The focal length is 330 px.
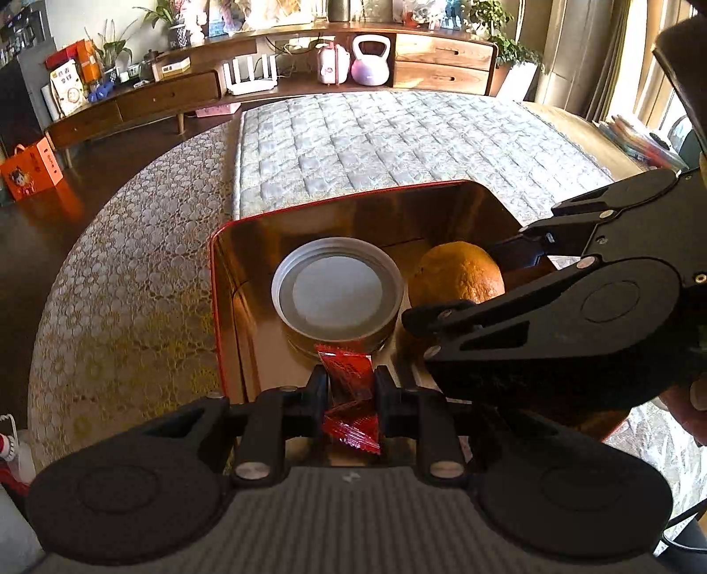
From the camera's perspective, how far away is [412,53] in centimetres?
122.9

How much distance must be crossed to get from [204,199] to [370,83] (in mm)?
1416

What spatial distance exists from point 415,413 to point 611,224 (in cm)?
10.6

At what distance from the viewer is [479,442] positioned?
0.078 metres

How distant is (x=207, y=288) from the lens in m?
0.237

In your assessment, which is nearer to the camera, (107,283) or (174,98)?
(107,283)

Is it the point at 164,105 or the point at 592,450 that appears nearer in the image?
the point at 592,450

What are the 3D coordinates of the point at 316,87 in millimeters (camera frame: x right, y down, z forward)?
(-168, -1000, 1374)

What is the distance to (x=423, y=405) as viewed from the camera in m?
0.091

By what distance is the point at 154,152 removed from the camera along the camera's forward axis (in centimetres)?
132.9

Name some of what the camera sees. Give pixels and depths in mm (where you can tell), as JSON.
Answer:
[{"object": "wooden sideboard", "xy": [177, 93], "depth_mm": 1235}, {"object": "red tin box", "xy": [309, 208], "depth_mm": 193}, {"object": "pink kettlebell", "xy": [370, 62], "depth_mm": 1275}, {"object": "lace cloth", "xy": [124, 287]}, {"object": "quilted grey mat", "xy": [398, 137], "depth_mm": 375}, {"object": "red snack packet", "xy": [349, 375], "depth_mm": 139}]

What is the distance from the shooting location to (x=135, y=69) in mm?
1188

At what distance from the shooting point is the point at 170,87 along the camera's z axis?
119.4cm

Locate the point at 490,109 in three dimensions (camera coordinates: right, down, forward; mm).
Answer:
(240, -318, 469)

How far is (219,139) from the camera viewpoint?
38.9 cm

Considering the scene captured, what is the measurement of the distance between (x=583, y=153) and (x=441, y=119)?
24.8 cm

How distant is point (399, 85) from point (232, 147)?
1346 millimetres
